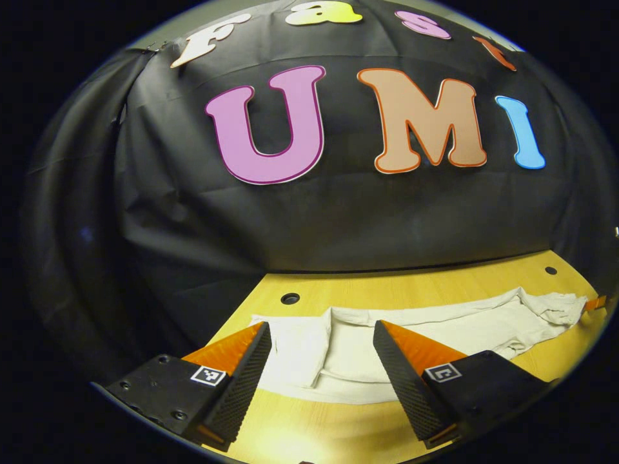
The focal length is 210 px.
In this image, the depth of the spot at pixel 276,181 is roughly 46 cm.
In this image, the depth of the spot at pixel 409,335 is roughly 11 cm.
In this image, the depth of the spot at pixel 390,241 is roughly 51 cm.
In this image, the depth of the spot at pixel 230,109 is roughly 39 cm.
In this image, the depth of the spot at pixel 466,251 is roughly 47 cm.
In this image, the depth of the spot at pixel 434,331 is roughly 31 cm.
